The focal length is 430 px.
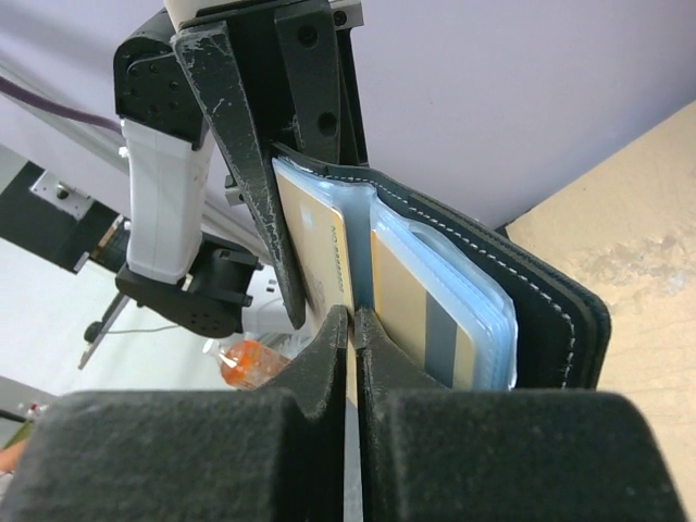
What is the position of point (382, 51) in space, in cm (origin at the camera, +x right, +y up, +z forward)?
(3.5, 28.2, 55.7)

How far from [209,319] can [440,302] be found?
385 mm

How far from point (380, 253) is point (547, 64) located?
22.06 inches

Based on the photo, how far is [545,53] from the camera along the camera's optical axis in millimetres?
545

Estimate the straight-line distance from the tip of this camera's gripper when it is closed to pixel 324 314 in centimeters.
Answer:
2.2

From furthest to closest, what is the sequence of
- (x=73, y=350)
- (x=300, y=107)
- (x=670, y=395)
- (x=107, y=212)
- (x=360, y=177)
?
1. (x=73, y=350)
2. (x=107, y=212)
3. (x=670, y=395)
4. (x=300, y=107)
5. (x=360, y=177)

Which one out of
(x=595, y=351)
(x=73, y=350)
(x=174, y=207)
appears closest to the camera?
(x=595, y=351)

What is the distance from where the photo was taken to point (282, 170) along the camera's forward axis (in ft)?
0.529

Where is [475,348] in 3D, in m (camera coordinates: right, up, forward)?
(0.026, -0.017, 0.090)

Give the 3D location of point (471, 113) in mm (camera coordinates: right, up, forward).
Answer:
(166, 219, 608)

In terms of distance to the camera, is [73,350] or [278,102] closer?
[278,102]

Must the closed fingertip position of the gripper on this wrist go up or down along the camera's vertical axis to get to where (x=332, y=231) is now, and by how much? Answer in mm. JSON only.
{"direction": "up", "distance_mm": 27}

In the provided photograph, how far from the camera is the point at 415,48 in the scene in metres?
0.552

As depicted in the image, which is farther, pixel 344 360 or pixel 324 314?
pixel 324 314

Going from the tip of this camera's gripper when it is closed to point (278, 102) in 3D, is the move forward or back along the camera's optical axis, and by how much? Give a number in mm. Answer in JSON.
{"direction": "forward", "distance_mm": 29}

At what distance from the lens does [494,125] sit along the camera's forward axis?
61.6cm

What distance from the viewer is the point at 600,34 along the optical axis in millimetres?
525

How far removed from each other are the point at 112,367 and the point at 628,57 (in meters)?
2.816

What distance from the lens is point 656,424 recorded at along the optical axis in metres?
0.389

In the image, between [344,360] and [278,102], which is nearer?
[344,360]

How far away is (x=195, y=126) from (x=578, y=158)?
22.51 inches

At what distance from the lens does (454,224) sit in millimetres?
103

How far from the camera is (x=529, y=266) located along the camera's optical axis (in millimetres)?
87

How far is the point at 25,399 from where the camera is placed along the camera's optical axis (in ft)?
7.061

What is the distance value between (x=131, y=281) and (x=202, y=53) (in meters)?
0.306

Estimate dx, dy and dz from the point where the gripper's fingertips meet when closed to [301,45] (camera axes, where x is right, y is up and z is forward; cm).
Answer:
(-1.9, 9.9, 1.0)

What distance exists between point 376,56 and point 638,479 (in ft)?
1.989
